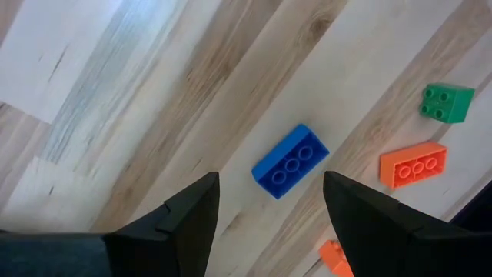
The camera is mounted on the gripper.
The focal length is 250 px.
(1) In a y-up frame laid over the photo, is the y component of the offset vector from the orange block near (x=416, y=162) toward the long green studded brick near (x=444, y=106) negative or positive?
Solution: Positive.
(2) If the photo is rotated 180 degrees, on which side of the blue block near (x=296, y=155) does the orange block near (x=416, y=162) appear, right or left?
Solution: Left.
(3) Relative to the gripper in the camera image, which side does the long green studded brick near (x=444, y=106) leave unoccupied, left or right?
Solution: Left.
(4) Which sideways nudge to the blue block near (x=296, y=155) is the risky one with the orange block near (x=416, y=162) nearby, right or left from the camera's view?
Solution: Right.
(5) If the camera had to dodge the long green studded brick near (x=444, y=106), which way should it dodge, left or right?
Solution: Left.
